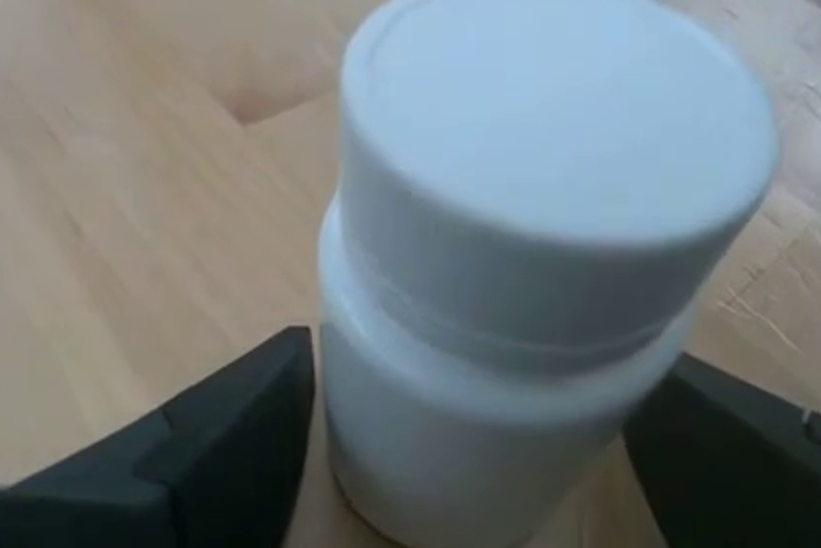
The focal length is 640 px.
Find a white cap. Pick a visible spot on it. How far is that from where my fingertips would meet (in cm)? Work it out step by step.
Where the fingertips would meet: at (471, 374), depth ≈ 10.9 cm
White cap: at (560, 151), depth ≈ 5.2 cm
Forward = object depth - fingertip depth = 5.2 - 10.9 = -5.7 cm
Right of the fingertips ≈ 0.2 cm
Down from the fingertips ≈ -2.8 cm
Straight-line distance = sqrt(forward^2 + right^2 + down^2) = sqrt((-5.7)^2 + 0.2^2 + (-2.8)^2) = 6.4 cm
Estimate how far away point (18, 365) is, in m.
0.115
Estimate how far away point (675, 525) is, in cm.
8.8
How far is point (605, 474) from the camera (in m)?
0.108
